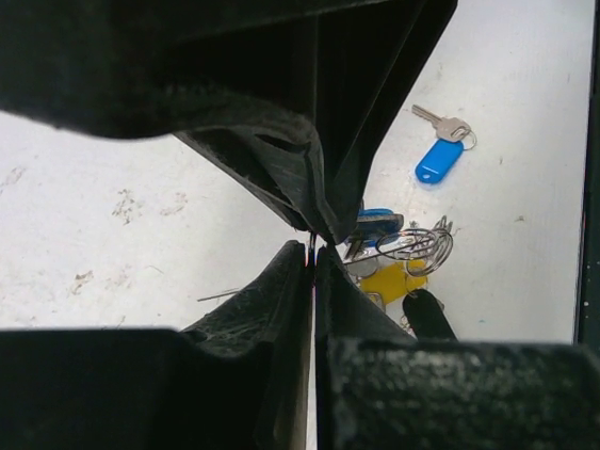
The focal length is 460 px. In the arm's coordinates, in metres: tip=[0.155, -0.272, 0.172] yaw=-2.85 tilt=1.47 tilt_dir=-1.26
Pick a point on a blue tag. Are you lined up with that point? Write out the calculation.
Blue tag: pixel (443, 154)
Spot straight below the gripper: (314, 252)
Error right in the image ≈ 0.061 m
Error up in the image ≈ 0.156 m
Image right, in the arm's axes = (cos(yaw), sin(yaw)) = (cos(-2.85), sin(-2.85)) = (-0.958, -0.287)
Image up, in the arm's axes = (-sin(yaw), cos(yaw)) = (0.287, -0.958)
Move = error right · image right + error up · image up = 0.061 · (-0.958, -0.287) + 0.156 · (0.287, -0.958) = (-0.014, -0.167) m
New position = tip + move = (0.155, -0.272) + (-0.014, -0.167) = (0.141, -0.439) m
Distance to move = √((-0.014)² + (-0.167)²) = 0.168 m
Lined up (within 0.02 m)? 0.168 ≥ 0.02, so no
